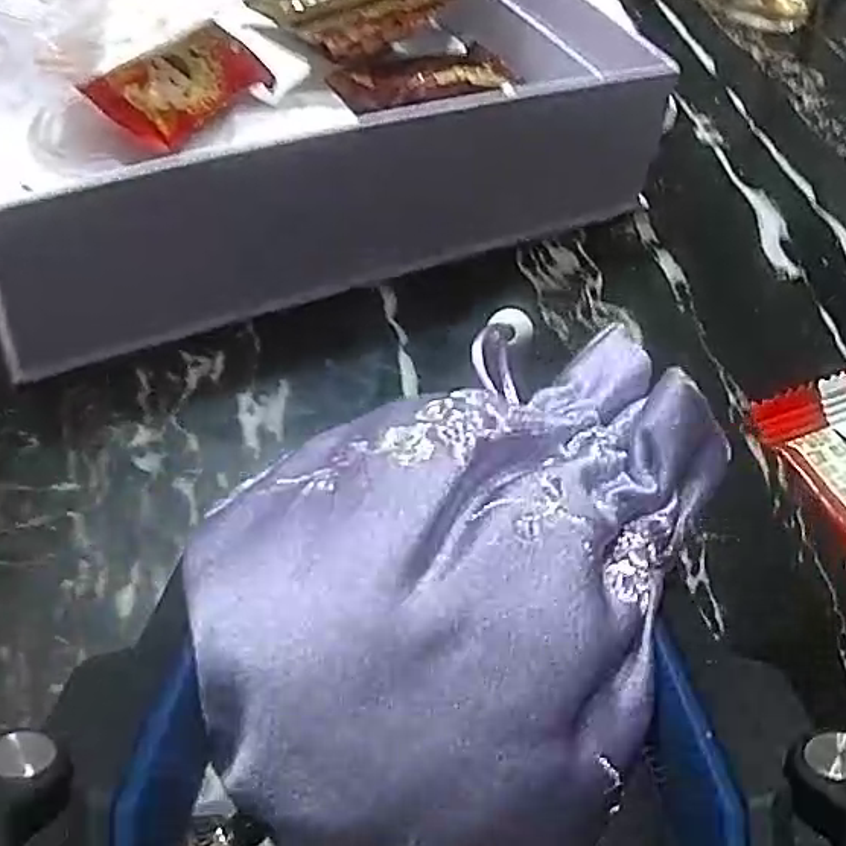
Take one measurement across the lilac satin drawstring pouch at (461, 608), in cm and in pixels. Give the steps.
True size ~ 5.3 cm
Opposite edges: (195, 532), (653, 664)
Size in pixels = sqrt((653 - 195)**2 + (664 - 532)**2) = 477 px
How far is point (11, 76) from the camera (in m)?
0.344
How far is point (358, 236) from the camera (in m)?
0.269
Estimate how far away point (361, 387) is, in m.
0.256
